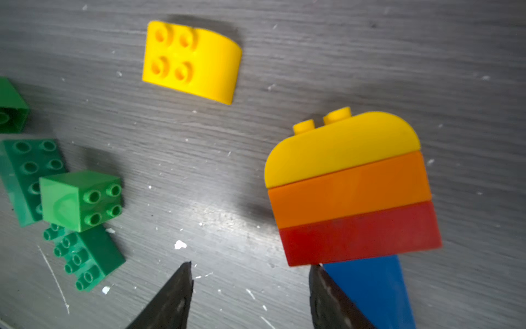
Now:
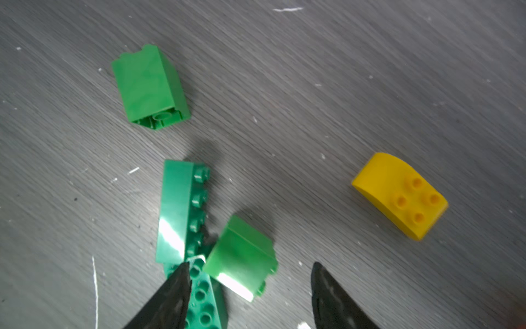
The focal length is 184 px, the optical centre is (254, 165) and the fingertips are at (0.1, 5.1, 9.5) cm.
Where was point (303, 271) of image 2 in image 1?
[155, 193]
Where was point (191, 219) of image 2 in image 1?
[26, 185]
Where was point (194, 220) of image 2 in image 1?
[31, 184]
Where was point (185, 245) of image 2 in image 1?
[30, 207]
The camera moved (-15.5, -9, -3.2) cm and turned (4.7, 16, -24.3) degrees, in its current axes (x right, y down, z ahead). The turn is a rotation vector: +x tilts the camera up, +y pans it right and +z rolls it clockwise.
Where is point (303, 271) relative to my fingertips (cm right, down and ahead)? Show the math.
Match in image 1: (155, 193)
Lens distortion: small
Without the rotation = (155, 193) rotated by (-4.7, -16, 24.3) degrees = (67, 150)
Disparity in x = 67 - 303 = -236 px
Pixels from centre = 67 - 254 = -187 px
Depth = (focal length × move right - pixels from centre × move ahead) / disparity = (184 × (-15.5) - (-187) × (-3.2)) / (-236) = (-2852 - 598.4) / (-236) = -3450.4 / (-236) = 14.6 cm
Right of the camera ≈ 3.9 cm
Down from the camera ≈ 7.8 cm
Offset = (right, down, depth) - fingertips = (3.9, 7.8, 14.6) - (0.1, 5.1, 9.5) = (3.8, 2.7, 5.1) cm
Between the fingers? no
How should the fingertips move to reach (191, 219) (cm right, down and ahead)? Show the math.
Match in image 1: (26, 185)
Lens distortion: small
Without the rotation = (26, 185) rotated by (-4.7, -16, 24.3) degrees = (-155, 50)
Disparity in x = -155 - 191 = -346 px
Pixels from centre = -155 - 254 = -409 px
Depth = (focal length × move right - pixels from centre × move ahead) / disparity = (184 × (-15.5) - (-409) × (-3.2)) / (-346) = (-2852 - 1308.8) / (-346) = -4160.8 / (-346) = 12.0 cm
Right of the camera ≈ -4.1 cm
Down from the camera ≈ 3.3 cm
Offset = (right, down, depth) - fingertips = (-4.1, 3.3, 12.0) - (0.1, 5.1, 9.5) = (-4.2, -1.8, 2.5) cm
Between the fingers? no
